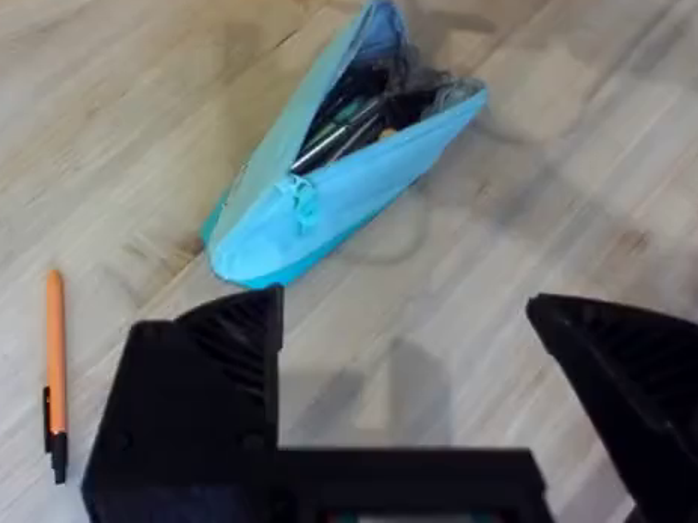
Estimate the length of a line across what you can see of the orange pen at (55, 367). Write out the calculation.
True span ≈ 14.6 cm
Edges: (55, 270), (55, 483)
Span in the image = 483 - 270 = 213 px
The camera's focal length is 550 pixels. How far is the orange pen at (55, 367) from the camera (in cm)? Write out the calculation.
Depth = focal length · true span / span in the image = 550 · 14.6 / 213 = 37.7 cm
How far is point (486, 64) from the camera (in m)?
0.494
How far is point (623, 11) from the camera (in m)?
0.526
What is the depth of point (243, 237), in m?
0.358
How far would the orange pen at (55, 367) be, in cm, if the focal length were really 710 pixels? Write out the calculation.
Depth = focal length · true span / span in the image = 710 · 14.6 / 213 = 48.7 cm
